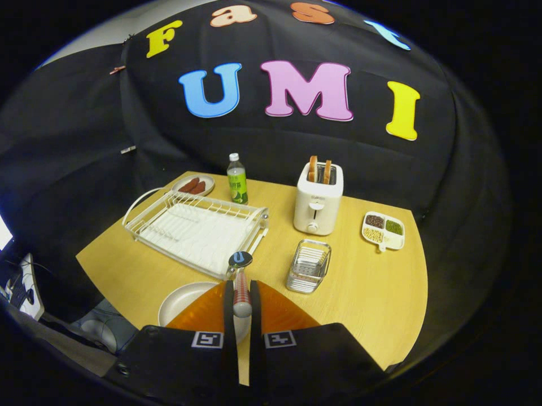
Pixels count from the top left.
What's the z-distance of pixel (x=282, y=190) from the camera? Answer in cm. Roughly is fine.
Pixel (x=282, y=190) appears at a camera distance of 72 cm.

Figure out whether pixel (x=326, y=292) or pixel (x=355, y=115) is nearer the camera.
From the camera's viewpoint, the closer of pixel (x=355, y=115) and pixel (x=326, y=292) is pixel (x=326, y=292).

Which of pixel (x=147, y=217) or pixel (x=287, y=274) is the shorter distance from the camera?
In this photo, of pixel (x=147, y=217) and pixel (x=287, y=274), the one closer to the camera is pixel (x=287, y=274).

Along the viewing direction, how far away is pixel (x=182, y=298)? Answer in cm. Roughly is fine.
From where the picture was taken, pixel (x=182, y=298) is about 33 cm away.

